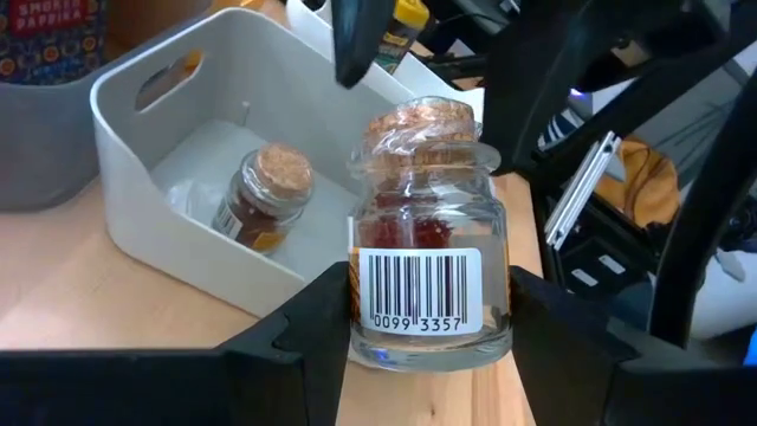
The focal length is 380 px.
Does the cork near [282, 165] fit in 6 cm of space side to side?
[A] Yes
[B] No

[A]

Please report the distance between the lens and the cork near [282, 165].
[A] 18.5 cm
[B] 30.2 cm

[A]

